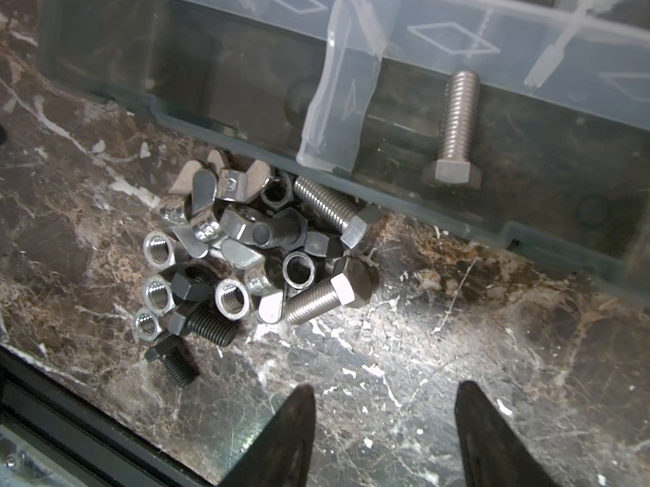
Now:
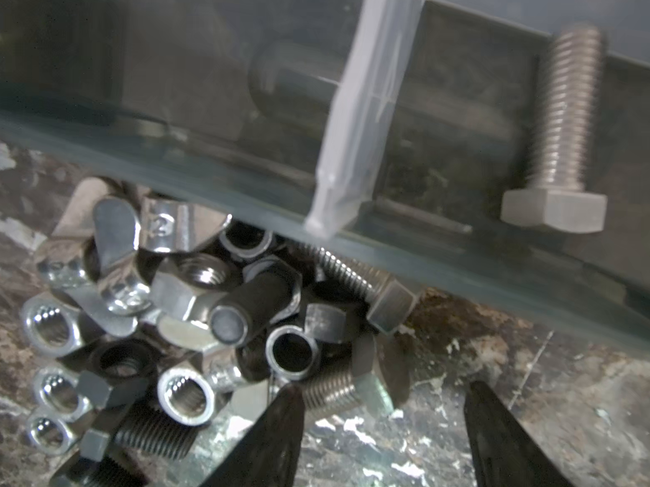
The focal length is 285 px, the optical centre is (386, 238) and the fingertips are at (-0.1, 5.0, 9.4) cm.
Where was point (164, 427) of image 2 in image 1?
[216, 322]
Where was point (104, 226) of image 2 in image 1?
[198, 187]
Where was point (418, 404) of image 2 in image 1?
[380, 318]
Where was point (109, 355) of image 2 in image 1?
[189, 271]
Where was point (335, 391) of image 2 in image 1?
[323, 295]
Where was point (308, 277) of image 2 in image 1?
[311, 223]
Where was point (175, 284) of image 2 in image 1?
[234, 216]
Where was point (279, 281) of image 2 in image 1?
[293, 221]
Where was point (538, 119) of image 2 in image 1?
[444, 122]
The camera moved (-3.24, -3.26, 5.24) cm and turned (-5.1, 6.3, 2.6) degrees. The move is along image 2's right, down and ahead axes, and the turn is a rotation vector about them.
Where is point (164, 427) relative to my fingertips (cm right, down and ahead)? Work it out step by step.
Same point in image 1: (216, 322)
Lens distortion: small
Without the rotation = (216, 322) rotated by (5.1, -6.3, -2.6) degrees = (179, 309)
Parallax in y = 309 − 427 = -118 px
Pixels from centre = 309 − 238 = 71 px
Depth = (focal length × move down − pixels from centre × move ahead) ÷ parallax = (285 × (-3.26) − 71 × 5.24) ÷ (-118) = (-929.1 − 372.04) ÷ (-118) = -1301.14 ÷ (-118) = 11.0 cm
Right of the camera ≈ -8.6 cm
Down from the camera ≈ 6.9 cm
Offset = (right, down, depth) − fingertips = (-8.6, 6.9, 11.0) − (-0.1, 5.0, 9.4) = (-8.5, 1.9, 1.6) cm
Between the fingers? no
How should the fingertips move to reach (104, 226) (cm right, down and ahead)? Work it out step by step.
Same point in image 1: (198, 187)
Lens distortion: small, but non-square pixels can throw off triangulation
Estimated depth ≈ 9.5 cm
Right of the camera = (x − centre x) × depth ÷ focal length = (104 − 386) × 9.5 ÷ 285 = -9.4 cm
Down from the camera = (y − centre y) × depth ÷ focal length = (226 − 238) × 9.5 ÷ 285 = -0.4 cm
Offset = (right, down, depth) − fingertips = (-9.4, -0.4, 9.5) − (-0.1, 5.0, 9.4) = (-9.3, -5.4, 0.1) cm
Between the fingers? no
